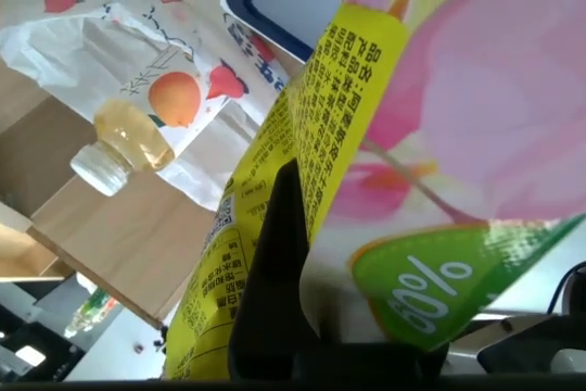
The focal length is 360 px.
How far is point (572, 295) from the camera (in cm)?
40.6
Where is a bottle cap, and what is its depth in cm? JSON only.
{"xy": [97, 166], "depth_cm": 26.2}
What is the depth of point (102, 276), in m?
0.687
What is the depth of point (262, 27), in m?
0.221
